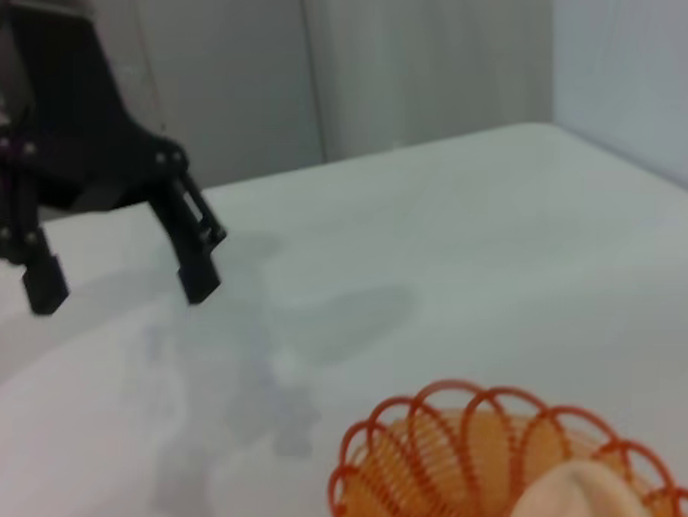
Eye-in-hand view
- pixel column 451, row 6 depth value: 49.8 inches
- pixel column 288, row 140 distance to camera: 83.9 inches
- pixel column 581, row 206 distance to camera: 28.5 inches
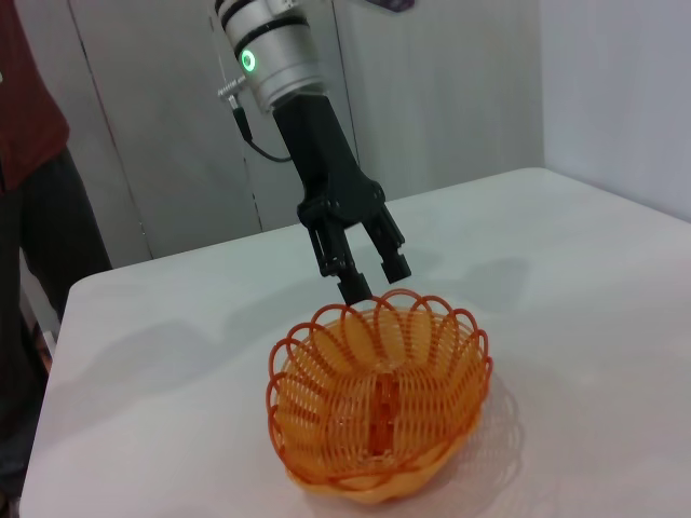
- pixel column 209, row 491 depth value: 15.8 inches
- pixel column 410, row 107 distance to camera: 59.8 inches
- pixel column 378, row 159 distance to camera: 72.6 inches
